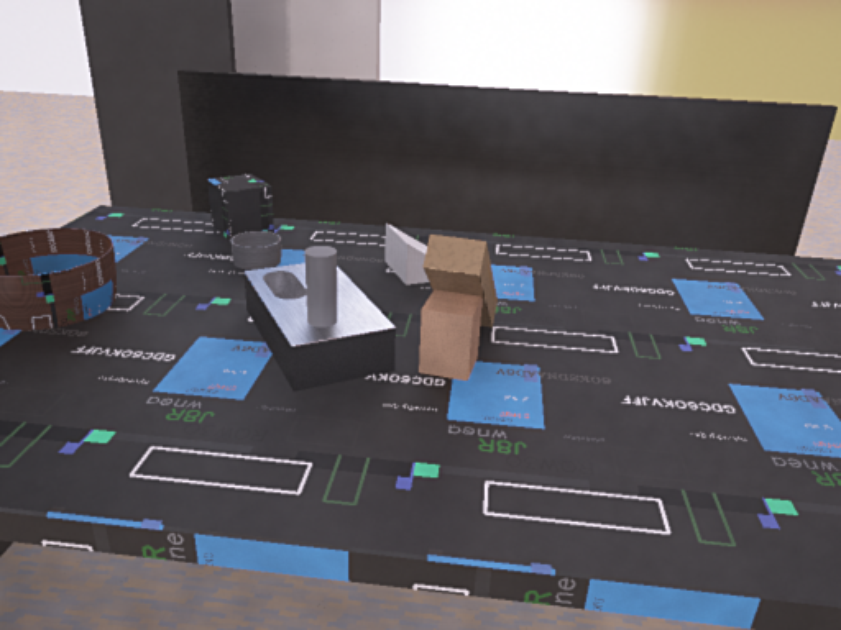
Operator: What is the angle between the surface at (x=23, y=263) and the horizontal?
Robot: ~84 degrees.
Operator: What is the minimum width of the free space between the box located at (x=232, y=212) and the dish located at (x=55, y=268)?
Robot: ~179 mm.
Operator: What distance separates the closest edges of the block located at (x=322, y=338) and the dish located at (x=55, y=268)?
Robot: ~138 mm.
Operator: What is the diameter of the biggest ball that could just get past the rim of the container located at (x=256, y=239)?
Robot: ~56 mm.
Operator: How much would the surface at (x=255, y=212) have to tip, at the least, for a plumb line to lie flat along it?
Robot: ~0 degrees.
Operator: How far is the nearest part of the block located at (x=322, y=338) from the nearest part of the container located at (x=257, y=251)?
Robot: ~103 mm.
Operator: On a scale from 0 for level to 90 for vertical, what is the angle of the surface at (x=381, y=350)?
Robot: ~90 degrees.
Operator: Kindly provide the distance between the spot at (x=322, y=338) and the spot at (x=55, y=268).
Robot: ~389 mm.
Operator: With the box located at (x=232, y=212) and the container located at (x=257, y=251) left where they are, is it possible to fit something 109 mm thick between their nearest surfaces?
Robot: No.
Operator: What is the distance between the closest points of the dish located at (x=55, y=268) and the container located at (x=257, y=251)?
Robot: ~136 mm.
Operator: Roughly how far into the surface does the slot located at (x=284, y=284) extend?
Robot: ~25 mm.
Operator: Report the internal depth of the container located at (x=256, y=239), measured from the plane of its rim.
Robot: ~22 mm.
